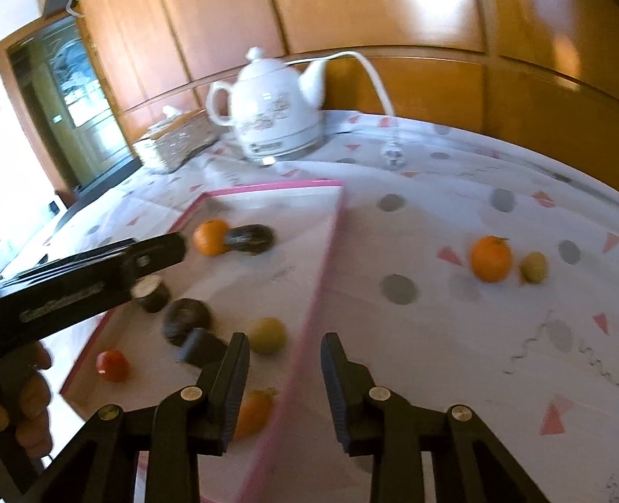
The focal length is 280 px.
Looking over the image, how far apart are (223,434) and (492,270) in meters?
0.206

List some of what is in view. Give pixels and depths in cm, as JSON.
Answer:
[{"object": "table", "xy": [450, 358], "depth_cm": 16.2}, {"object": "orange", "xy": [491, 259], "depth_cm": 18.3}]

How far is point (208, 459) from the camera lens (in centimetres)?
13.0

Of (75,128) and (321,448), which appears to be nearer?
(321,448)

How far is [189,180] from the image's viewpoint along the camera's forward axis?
0.471 metres

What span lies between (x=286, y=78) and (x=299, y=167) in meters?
0.146

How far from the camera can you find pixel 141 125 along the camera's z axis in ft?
3.327

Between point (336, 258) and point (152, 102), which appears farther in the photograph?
point (152, 102)

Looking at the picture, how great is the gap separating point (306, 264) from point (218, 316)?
0.289 ft

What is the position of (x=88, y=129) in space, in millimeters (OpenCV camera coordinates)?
(-3004, -1760, 2707)

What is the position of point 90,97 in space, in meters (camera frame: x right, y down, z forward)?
(-3.039, -2.284, 2.621)

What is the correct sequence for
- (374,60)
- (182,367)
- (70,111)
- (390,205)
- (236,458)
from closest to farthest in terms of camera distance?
1. (236,458)
2. (182,367)
3. (390,205)
4. (374,60)
5. (70,111)

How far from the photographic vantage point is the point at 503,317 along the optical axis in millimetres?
175

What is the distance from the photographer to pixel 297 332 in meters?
0.195

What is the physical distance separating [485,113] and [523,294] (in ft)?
0.998

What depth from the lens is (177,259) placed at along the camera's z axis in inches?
5.84

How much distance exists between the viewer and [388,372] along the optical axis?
6.43 inches

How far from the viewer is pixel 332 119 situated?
47.6cm
